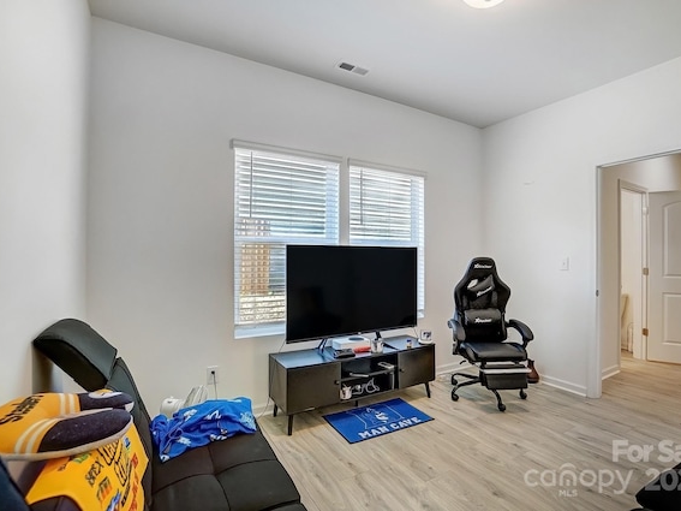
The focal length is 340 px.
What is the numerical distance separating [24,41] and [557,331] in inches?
172

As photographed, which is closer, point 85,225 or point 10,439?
point 10,439

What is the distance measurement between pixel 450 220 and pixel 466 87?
143cm

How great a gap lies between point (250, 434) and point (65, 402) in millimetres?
917

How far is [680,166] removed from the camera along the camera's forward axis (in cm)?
476

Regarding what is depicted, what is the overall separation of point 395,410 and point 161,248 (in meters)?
2.30

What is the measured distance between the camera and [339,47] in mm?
2647

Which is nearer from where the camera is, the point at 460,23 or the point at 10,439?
the point at 10,439

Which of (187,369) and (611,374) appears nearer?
(187,369)

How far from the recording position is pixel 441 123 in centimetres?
396

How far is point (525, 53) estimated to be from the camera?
2.68 meters

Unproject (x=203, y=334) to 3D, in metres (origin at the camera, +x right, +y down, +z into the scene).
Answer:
(-1.05, 0.61, 2.67)

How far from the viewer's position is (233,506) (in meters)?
1.25

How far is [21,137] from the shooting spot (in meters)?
1.18

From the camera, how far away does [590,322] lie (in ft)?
10.7

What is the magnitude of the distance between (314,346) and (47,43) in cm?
258

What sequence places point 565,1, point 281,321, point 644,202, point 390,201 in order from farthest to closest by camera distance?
point 644,202 → point 390,201 → point 281,321 → point 565,1

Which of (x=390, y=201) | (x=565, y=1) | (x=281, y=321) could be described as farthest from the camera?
(x=390, y=201)

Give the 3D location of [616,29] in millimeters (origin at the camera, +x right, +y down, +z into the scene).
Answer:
(1964, -1604, 2360)

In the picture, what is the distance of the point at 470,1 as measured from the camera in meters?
2.02

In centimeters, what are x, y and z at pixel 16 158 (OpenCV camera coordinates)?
(-105, -32, 114)

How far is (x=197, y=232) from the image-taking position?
266 centimetres

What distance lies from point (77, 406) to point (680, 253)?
6.00m
